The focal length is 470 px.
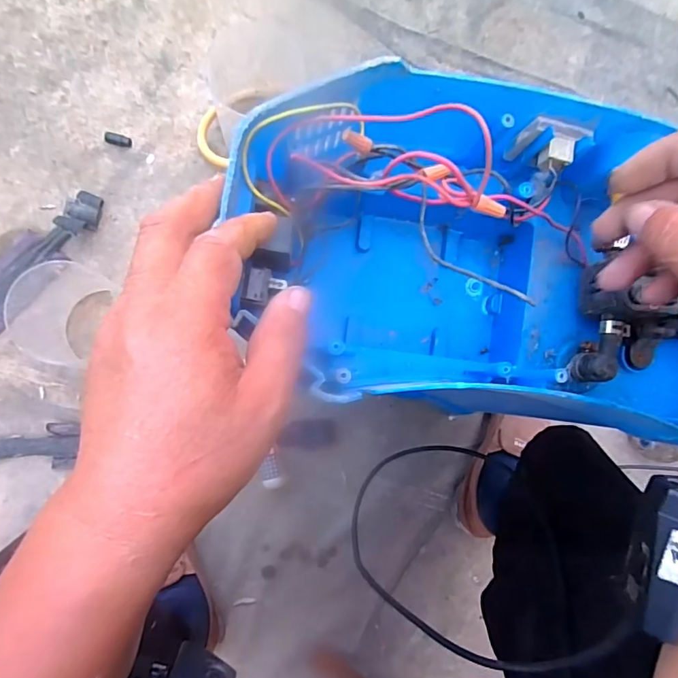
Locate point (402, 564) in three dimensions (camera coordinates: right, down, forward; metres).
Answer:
(0.097, 0.344, 0.684)

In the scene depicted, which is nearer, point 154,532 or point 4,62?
point 154,532

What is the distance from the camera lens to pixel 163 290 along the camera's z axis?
0.632 ft

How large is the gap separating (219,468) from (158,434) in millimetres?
27

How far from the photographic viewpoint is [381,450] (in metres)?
0.685

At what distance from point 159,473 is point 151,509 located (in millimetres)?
13

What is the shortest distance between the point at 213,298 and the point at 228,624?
0.630 m

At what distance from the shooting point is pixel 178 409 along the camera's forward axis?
173 millimetres

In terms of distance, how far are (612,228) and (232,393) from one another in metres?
0.200

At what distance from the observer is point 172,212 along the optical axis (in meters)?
0.219

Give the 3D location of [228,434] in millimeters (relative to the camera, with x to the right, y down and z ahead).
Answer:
(-43, 38, 182)

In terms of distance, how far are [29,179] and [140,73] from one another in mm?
219

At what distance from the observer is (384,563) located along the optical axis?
0.681 meters

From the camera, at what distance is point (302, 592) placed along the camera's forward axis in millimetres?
650

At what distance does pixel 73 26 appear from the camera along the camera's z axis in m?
0.708

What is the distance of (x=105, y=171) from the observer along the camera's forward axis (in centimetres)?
69.8

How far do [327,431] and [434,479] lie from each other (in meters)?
0.183

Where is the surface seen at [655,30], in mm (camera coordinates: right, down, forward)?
(526, -506, 809)

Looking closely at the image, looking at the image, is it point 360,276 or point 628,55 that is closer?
point 360,276

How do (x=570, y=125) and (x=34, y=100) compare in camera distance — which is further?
(x=34, y=100)

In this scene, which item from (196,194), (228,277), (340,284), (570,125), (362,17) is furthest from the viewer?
(362,17)

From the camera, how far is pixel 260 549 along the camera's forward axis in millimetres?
663

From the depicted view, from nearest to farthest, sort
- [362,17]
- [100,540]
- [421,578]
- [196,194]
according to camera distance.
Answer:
[100,540], [196,194], [421,578], [362,17]
